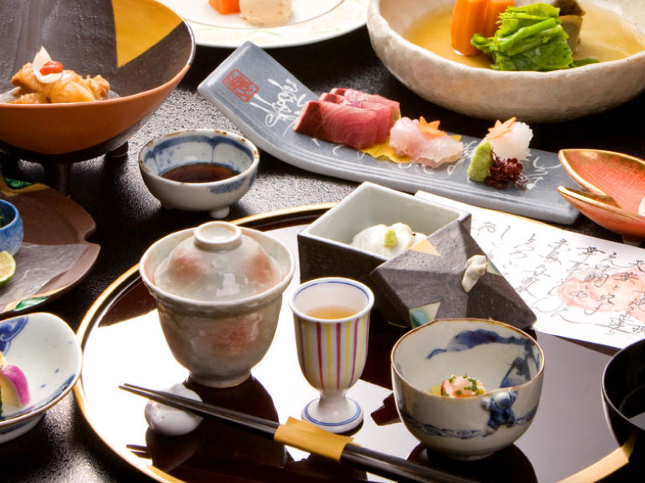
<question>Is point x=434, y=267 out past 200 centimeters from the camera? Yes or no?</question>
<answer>No.</answer>
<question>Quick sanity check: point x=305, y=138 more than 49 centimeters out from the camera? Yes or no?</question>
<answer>Yes.</answer>
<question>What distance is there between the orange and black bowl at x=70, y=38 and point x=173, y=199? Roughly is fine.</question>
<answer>19 centimeters.</answer>
